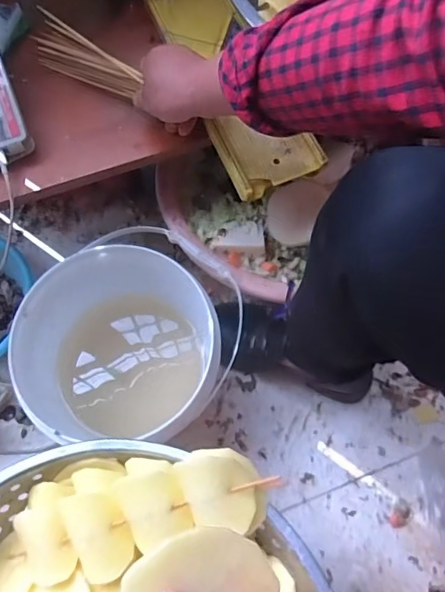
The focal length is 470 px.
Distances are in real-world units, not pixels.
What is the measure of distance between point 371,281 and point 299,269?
28.5 cm

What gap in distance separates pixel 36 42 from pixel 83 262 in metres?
0.28

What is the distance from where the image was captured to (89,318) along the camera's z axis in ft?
2.06

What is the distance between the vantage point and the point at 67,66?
54.2cm

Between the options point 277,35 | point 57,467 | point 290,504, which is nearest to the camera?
point 277,35

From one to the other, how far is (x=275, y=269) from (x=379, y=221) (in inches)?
12.37

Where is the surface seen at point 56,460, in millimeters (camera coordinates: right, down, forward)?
(-132, 130, 369)

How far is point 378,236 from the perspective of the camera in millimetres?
294

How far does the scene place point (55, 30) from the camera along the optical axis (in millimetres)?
522

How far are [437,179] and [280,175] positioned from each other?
0.25m

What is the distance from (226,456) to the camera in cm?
34.8

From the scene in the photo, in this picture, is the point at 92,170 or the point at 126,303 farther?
the point at 126,303

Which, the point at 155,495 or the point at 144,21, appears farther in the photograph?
the point at 144,21

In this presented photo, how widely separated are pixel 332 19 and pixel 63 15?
1.255 ft

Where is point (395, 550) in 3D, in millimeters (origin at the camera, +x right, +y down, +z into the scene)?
(219, 325, 634)

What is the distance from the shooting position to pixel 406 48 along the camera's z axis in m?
0.27

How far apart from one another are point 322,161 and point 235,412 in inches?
14.57

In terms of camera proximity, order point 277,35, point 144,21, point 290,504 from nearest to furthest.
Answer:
1. point 277,35
2. point 144,21
3. point 290,504

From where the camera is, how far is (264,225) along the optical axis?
2.007 ft

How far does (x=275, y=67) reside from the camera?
13.43 inches

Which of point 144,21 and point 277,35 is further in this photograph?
point 144,21

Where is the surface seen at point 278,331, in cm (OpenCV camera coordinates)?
(7.6, 4.8, 65.3)

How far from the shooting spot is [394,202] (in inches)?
10.98
